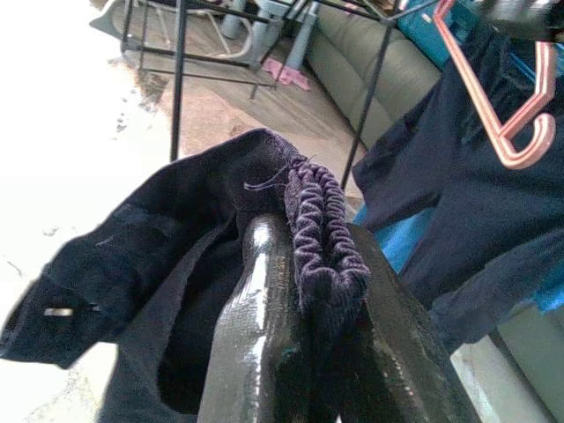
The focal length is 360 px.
Which is closest to the camera between pixel 411,181 and pixel 132,88? Reply in plain English.
Answer:
Pixel 411,181, I think.
Which is closest to the camera between pixel 470,181 and pixel 182,185? Reply in plain English.
Answer:
Pixel 182,185, I think.
Which is closest to the camera between pixel 522,407 and pixel 445,321? Reply in plain English.
Answer:
Pixel 445,321, I think.
